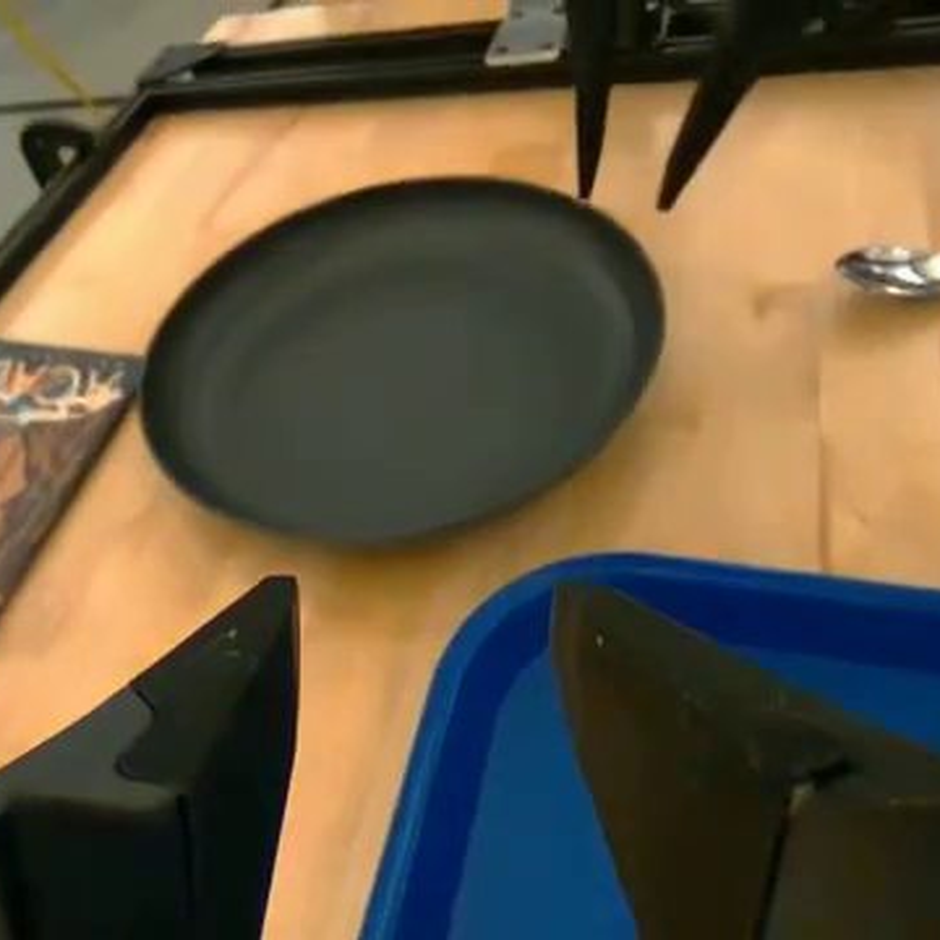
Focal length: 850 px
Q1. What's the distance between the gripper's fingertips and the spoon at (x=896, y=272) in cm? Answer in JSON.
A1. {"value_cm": 37.8}

